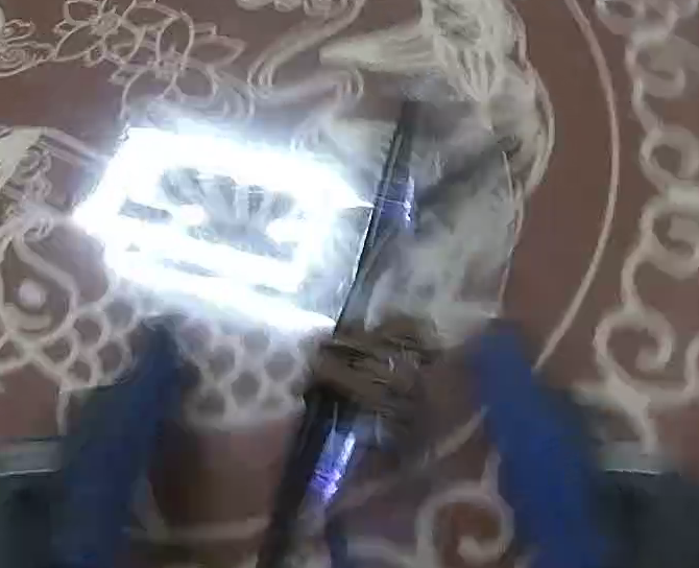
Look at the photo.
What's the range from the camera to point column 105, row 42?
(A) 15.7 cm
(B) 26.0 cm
(A)
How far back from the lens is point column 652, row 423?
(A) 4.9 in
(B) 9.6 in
(A)
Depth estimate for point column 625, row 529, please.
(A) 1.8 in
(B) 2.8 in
(B)
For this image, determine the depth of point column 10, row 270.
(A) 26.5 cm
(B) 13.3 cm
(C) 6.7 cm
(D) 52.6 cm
(B)
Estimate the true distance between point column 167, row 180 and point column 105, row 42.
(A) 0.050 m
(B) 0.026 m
(A)
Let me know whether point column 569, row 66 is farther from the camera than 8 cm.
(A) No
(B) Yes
(B)
